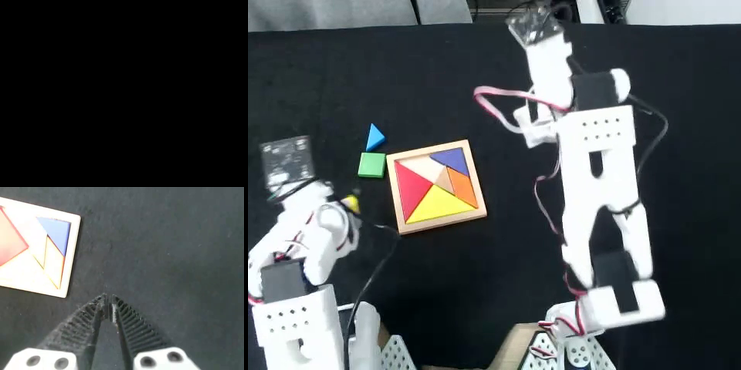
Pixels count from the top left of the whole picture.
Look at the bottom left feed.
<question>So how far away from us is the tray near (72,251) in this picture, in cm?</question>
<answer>Maybe 24.9 cm.</answer>
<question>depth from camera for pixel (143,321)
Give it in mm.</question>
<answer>Approximately 100 mm.</answer>
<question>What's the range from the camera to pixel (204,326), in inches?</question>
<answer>That's 10.8 in.</answer>
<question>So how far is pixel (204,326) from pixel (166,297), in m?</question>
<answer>0.079 m</answer>
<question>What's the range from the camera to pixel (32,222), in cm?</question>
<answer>24.5 cm from the camera.</answer>
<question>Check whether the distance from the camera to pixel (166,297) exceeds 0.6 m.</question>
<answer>no</answer>
